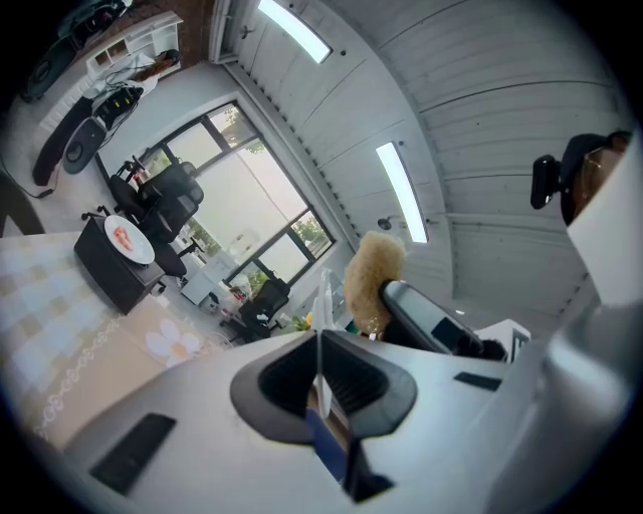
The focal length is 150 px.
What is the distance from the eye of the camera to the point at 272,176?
8.468 ft

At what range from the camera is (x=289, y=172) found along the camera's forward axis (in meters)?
2.636

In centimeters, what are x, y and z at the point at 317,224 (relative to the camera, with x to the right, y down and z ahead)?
(-2.9, -66.6, 311.6)

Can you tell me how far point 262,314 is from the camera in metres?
2.055

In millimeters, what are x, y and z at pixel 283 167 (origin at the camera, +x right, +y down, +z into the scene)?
(-672, -1694, 2598)

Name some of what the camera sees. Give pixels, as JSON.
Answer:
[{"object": "white plate", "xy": [129, 241]}]

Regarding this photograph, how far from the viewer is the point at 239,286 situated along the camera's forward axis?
88.52 inches

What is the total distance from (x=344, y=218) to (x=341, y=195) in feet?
1.570

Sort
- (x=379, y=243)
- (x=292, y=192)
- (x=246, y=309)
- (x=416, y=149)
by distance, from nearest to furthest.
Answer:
(x=379, y=243), (x=416, y=149), (x=246, y=309), (x=292, y=192)

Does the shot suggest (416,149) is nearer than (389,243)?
No

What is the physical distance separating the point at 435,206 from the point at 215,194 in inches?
127.41

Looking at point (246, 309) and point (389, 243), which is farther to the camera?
point (246, 309)

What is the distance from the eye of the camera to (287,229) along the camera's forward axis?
2795 millimetres

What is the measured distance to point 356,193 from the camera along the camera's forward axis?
93.20 inches

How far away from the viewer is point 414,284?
2886 millimetres

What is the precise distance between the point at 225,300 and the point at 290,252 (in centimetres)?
143.8

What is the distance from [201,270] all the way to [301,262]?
179.7 centimetres

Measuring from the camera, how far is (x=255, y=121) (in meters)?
2.080
